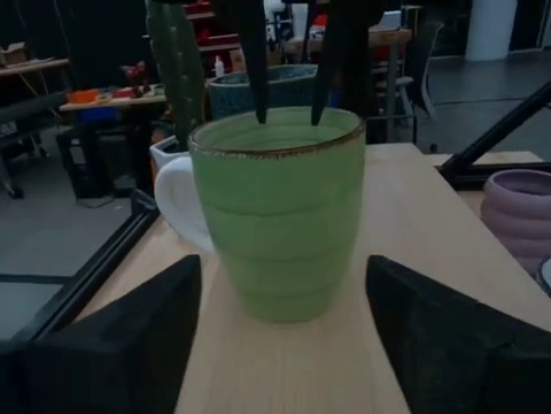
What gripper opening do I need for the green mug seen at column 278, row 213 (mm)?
roughly 80 millimetres
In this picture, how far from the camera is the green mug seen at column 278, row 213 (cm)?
16 centimetres or so.
